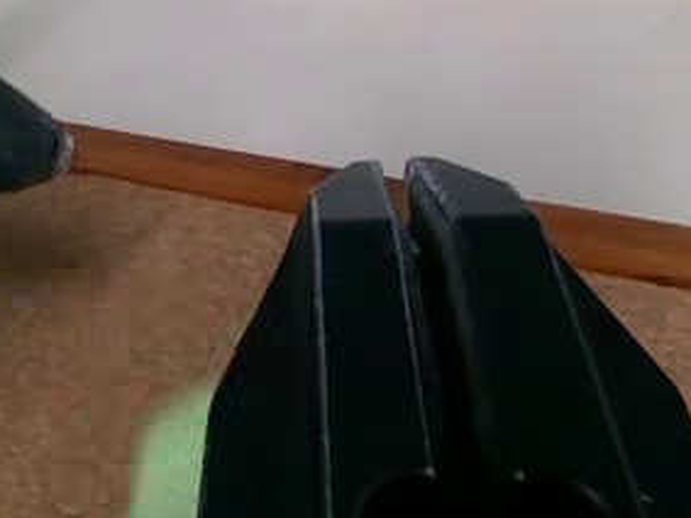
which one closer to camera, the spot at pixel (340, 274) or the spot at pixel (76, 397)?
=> the spot at pixel (340, 274)
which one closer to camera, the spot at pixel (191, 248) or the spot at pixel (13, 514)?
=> the spot at pixel (13, 514)
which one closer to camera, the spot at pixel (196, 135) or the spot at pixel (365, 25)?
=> the spot at pixel (196, 135)
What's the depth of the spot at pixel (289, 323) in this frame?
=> 7.1cm
